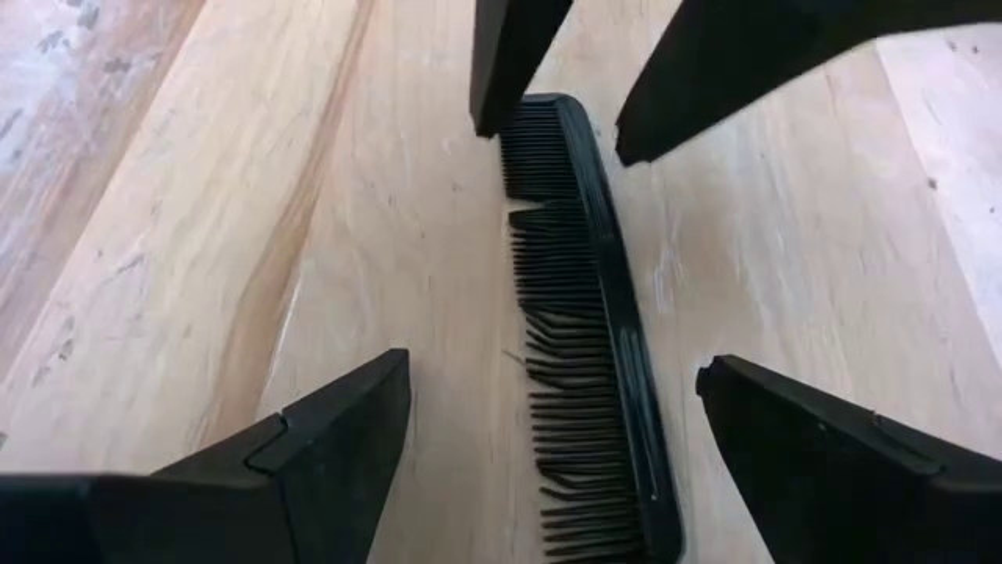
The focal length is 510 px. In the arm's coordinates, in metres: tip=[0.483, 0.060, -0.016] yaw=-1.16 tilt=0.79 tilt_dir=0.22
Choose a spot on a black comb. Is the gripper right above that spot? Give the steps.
Black comb: pixel (614, 524)
Going straight down, the gripper lands at: (545, 378)
Error right in the image ≈ 0.014 m
Error up in the image ≈ -0.030 m
Image right, in the arm's axes = (cos(yaw), sin(yaw)) = (cos(-1.16), sin(-1.16)) = (0.399, -0.917)
Image up, in the arm's axes = (-sin(yaw), cos(yaw)) = (0.917, 0.399)
Move = error right * image right + error up * image up = 0.014 * (0.399, -0.917) + (-0.030) * (0.917, 0.399) = (-0.022, -0.025) m
Target = tip + move = (0.483, 0.060) + (-0.022, -0.025) = (0.461, 0.035) m
Distance to move = sqrt((-0.022)^2 + (-0.025)^2) = 0.033 m
Lined up (within 0.02 m)? 0.033 >= 0.02, so no
